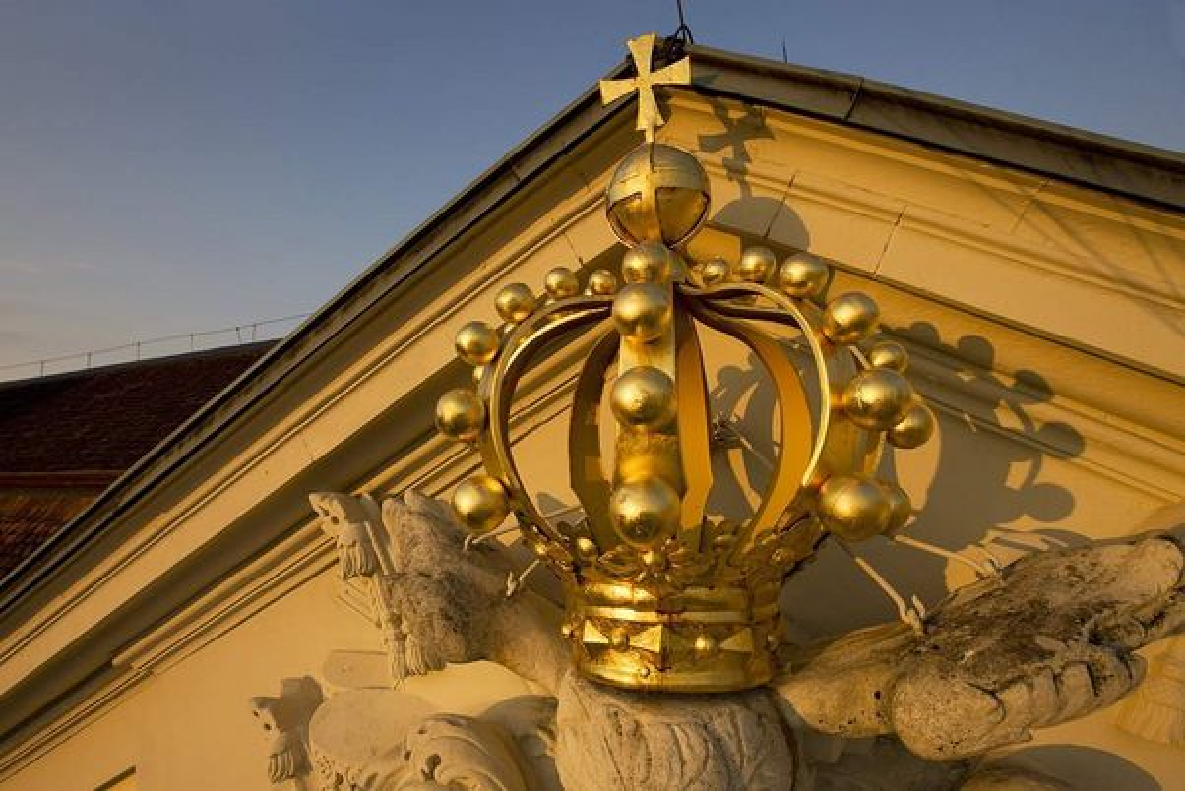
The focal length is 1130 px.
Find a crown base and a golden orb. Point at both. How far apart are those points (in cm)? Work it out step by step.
Crown base: pixel (674, 638), depth ~ 244.8 cm
Golden orb: pixel (658, 195), depth ~ 253.1 cm
Difference in the image plane ~ 97.7 cm
Depth difference = 253.1 - 244.8 = 8.3 cm
Straight-line distance = sqrt(difference in the image plane**2 + depth difference**2) = sqrt(97.7**2 + 8.3**2) = 98.1 cm
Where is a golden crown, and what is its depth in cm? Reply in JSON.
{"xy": [668, 433], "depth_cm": 241.9}
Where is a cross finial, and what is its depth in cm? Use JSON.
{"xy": [646, 83], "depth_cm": 276.3}
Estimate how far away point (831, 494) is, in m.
2.297
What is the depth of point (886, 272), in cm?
287.4
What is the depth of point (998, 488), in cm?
292.3
